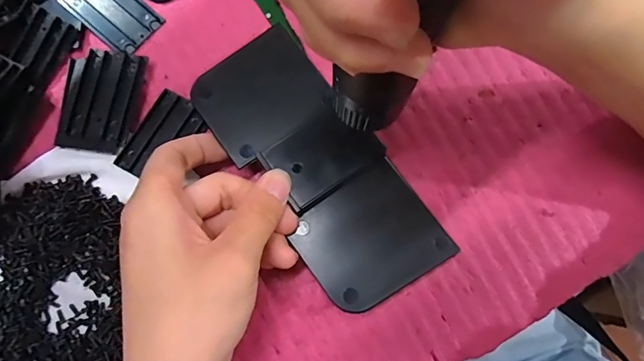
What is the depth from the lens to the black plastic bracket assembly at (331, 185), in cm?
24.0
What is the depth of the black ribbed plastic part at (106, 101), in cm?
25.9
